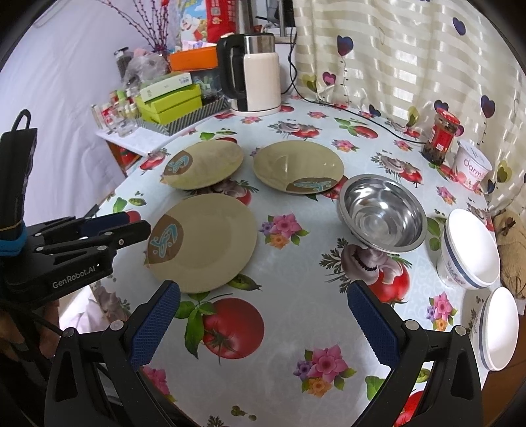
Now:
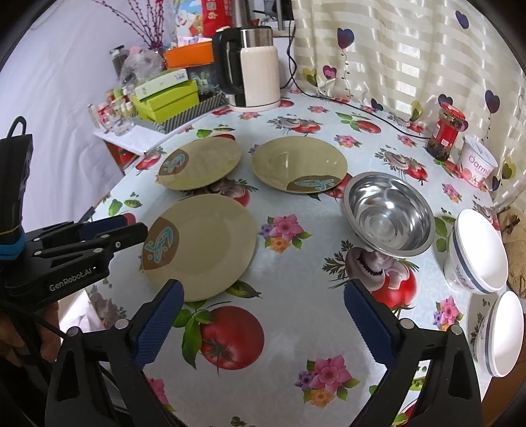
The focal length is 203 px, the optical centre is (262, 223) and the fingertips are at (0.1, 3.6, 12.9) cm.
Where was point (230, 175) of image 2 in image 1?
[232, 176]
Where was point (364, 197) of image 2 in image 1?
[359, 198]
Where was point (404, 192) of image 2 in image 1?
[397, 193]
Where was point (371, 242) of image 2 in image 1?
[366, 239]
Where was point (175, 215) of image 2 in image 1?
[179, 213]
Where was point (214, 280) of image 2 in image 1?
[216, 273]
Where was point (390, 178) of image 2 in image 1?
[384, 180]
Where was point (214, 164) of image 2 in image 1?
[217, 166]
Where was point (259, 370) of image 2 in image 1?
[258, 360]
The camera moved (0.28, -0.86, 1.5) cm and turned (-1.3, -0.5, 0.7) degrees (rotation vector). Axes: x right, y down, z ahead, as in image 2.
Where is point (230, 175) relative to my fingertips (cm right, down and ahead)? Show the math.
Same point in image 1: (232, 176)
Lens distortion: small
With the camera's turn undone = (232, 176) rotated by (1.3, 0.5, -0.7) degrees = (233, 172)
Shift in x = 233 − 230 = 3 px, too small to triangulate
Depth by eye ≈ 31.6 cm
Right of the camera ≈ -5.2 cm
Down from the camera ≈ -7.8 cm
From the fingertips = (right, down, depth) − fingertips = (-5.2, -7.8, 31.6) − (0.1, 3.6, 12.9) = (-5.3, -11.4, 18.7) cm
Between the fingers? no
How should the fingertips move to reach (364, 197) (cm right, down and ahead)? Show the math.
Same point in image 1: (359, 198)
Lens distortion: too large to triangulate
Depth by eye ≈ 24.4 cm
Right of the camera ≈ 13.5 cm
Down from the camera ≈ -3.5 cm
From the fingertips = (right, down, depth) − fingertips = (13.5, -3.5, 24.4) − (0.1, 3.6, 12.9) = (13.4, -7.1, 11.5) cm
Between the fingers? no
